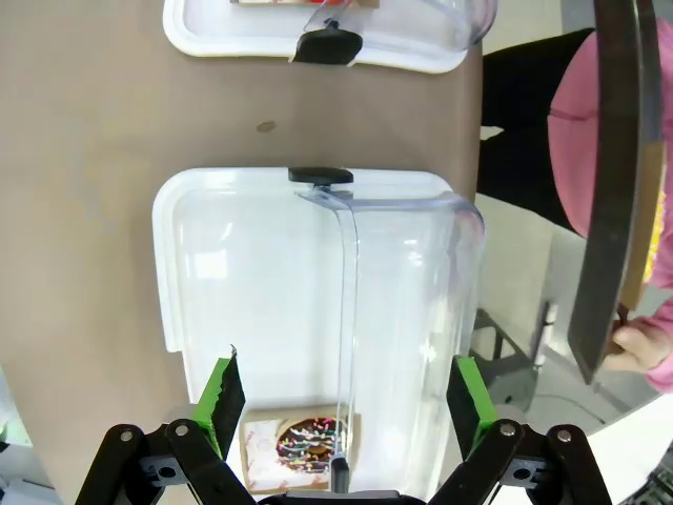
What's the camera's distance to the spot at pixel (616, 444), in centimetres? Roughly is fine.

It's 76 centimetres away.

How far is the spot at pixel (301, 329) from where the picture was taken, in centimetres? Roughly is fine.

Estimated at 40 centimetres.

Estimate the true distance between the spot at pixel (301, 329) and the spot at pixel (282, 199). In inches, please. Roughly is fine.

Around 6 inches.

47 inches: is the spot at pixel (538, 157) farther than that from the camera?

No

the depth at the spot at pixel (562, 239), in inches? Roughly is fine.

Looks like 65 inches.

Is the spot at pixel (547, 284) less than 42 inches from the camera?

No

